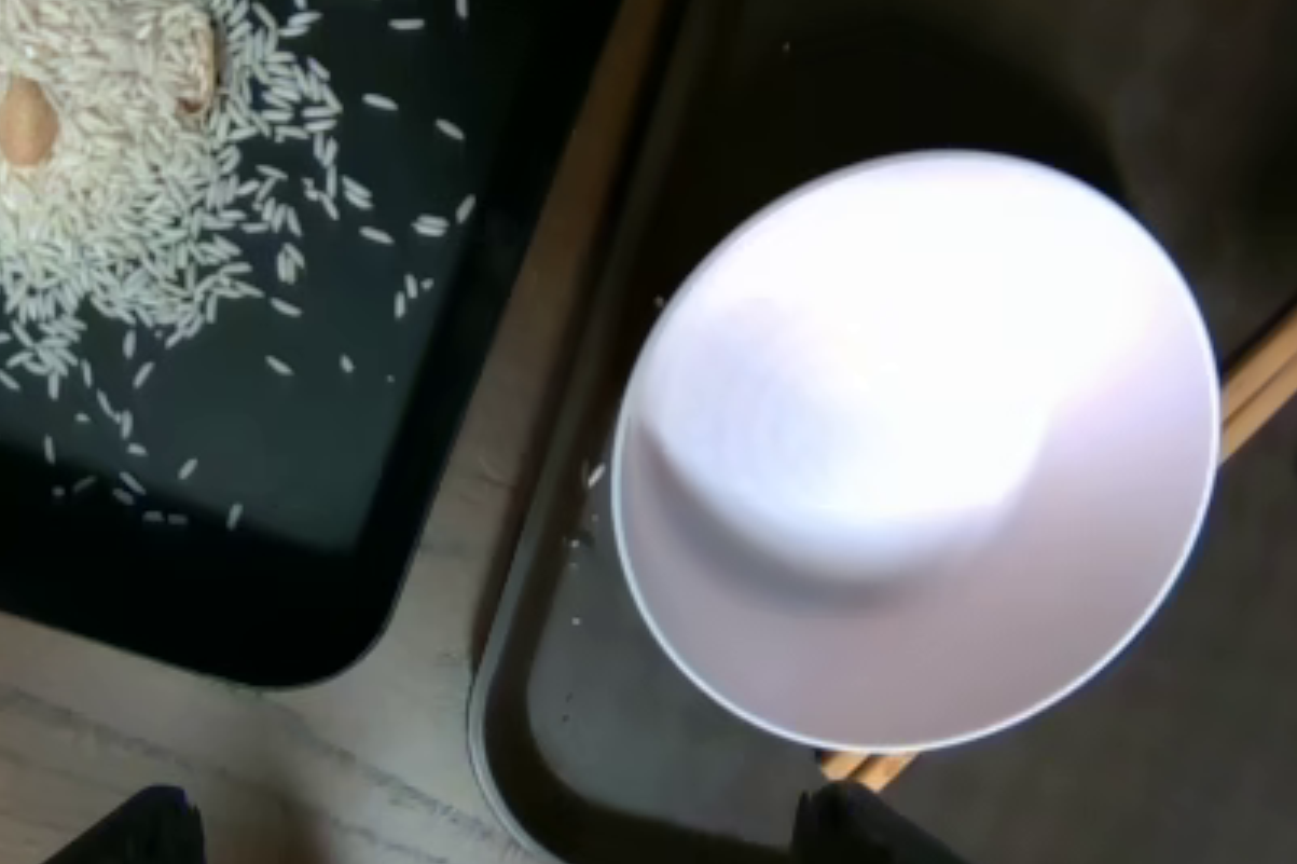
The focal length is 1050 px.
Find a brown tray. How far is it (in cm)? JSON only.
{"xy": [1243, 807], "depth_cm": 28.1}
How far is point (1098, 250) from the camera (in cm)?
19.4
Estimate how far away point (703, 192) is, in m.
0.23
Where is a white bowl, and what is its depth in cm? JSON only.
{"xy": [913, 470], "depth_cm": 24.4}
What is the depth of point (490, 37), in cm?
22.1
